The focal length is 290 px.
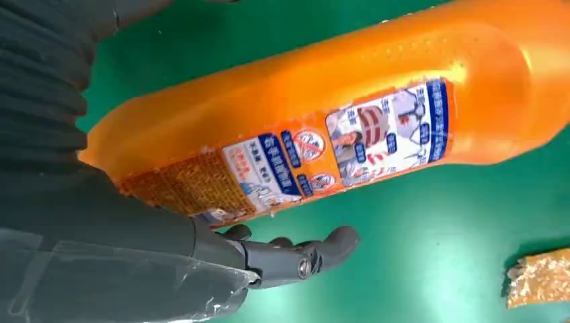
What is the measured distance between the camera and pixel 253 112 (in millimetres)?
122

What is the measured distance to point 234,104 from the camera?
0.122 metres

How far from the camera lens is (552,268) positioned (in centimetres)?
27.1

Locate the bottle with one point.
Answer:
[323, 121]
